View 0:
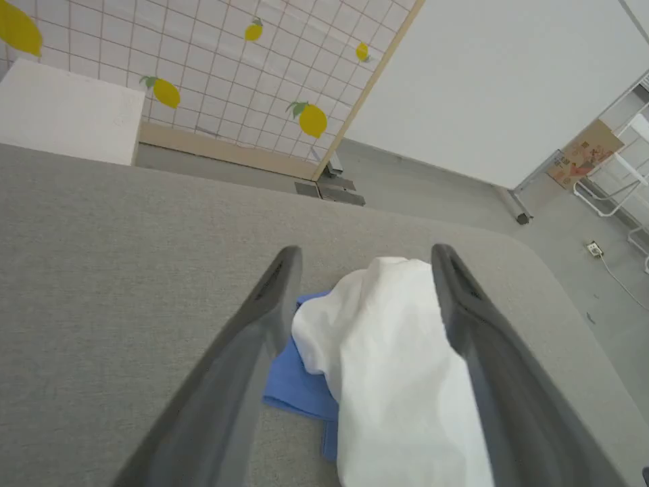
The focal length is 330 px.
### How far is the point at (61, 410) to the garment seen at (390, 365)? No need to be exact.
Roughly 8 inches.

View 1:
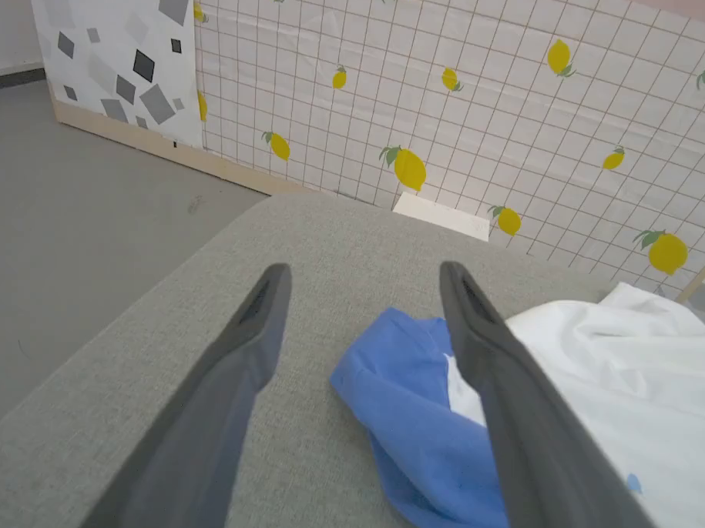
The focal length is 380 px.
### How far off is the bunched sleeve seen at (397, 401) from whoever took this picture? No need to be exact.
Roughly 8 inches.

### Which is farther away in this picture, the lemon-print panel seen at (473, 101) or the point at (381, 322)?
The lemon-print panel seen at (473, 101).

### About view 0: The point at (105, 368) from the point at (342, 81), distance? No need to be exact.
Roughly 30 inches.

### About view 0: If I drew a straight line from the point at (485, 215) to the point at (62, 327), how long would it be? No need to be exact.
Roughly 64 inches.

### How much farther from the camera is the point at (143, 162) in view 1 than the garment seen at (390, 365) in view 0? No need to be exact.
35 inches.

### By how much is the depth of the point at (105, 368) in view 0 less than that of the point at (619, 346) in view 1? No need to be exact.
2 inches.

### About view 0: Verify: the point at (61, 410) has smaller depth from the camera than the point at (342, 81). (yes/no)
Yes.

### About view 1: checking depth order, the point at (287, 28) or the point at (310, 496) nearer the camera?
The point at (310, 496).

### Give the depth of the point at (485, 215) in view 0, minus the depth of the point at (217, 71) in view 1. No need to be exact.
25 inches.

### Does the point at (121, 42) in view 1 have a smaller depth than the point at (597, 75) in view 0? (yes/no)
Yes.

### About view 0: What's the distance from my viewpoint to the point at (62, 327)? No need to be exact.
Roughly 9 inches.

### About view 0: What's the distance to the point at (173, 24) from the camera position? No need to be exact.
Roughly 25 inches.

